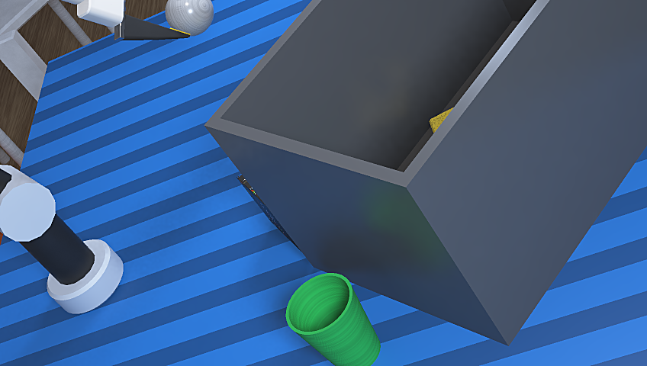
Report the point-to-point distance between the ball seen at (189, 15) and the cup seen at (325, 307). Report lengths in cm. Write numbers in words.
Forty-one centimetres
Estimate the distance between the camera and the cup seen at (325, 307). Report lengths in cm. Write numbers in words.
One hundred twelve centimetres
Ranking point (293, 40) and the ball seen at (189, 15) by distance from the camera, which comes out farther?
The ball seen at (189, 15)
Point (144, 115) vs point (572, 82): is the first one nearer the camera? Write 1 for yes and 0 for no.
0
